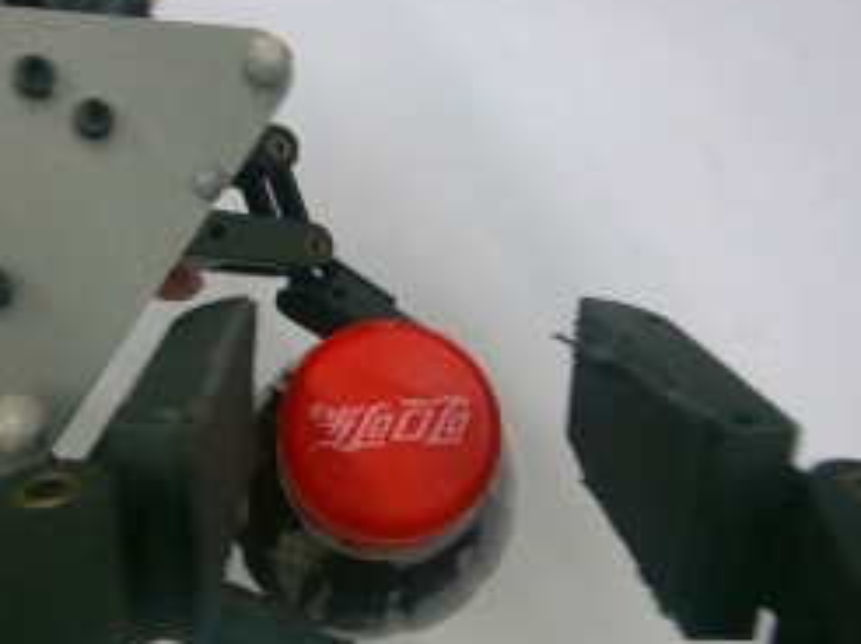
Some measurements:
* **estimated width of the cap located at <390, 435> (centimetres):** 2.6
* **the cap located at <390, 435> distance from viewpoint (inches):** 3.5
